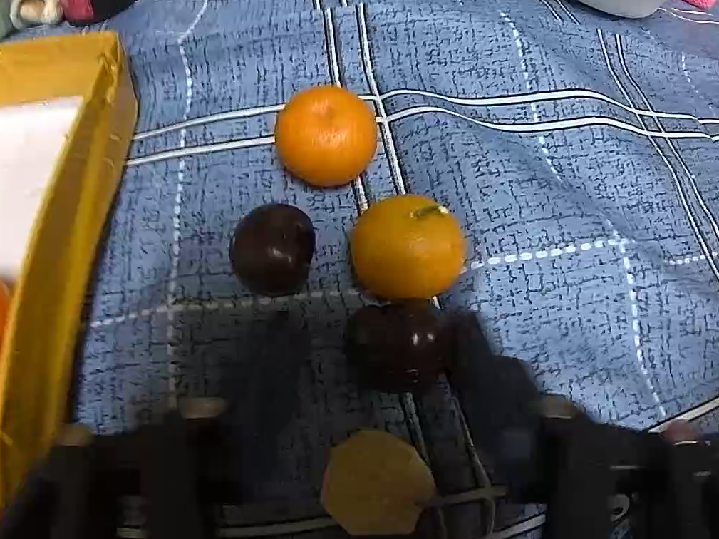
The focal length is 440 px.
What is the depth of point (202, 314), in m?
0.13
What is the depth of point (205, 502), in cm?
5.3
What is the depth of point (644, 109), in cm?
20.4
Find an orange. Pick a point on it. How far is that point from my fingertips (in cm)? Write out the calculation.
Where the fingertips would meet: at (377, 321), depth ~ 13.1 cm
Orange: at (326, 128), depth ~ 14.3 cm
Forward = object depth - fingertip depth = 14.3 - 13.1 = 1.2 cm
Right of the fingertips ~ -1.7 cm
Down from the fingertips ~ -6.1 cm
Total distance = sqrt(forward**2 + right**2 + down**2) = sqrt(1.2**2 + (-1.7)**2 + (-6.1)**2) = 6.4 cm
